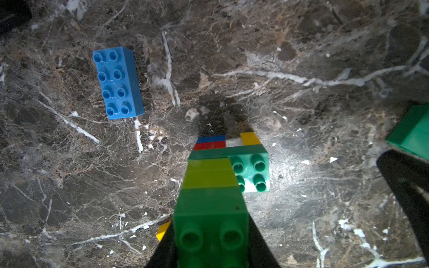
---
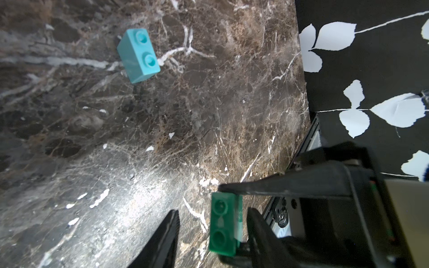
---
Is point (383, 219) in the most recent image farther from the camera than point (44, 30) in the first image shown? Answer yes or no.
no
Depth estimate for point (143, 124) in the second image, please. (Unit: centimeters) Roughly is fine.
16
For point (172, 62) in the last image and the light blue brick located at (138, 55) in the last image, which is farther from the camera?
point (172, 62) in the last image
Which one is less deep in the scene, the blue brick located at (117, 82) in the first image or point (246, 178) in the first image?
point (246, 178) in the first image
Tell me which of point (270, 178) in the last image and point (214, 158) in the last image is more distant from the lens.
point (214, 158) in the last image
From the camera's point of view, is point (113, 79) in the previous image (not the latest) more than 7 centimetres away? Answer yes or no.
yes
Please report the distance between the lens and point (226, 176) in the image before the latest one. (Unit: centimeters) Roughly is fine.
10
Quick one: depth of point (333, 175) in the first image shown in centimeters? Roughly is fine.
18
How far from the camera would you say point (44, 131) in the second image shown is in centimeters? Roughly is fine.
11
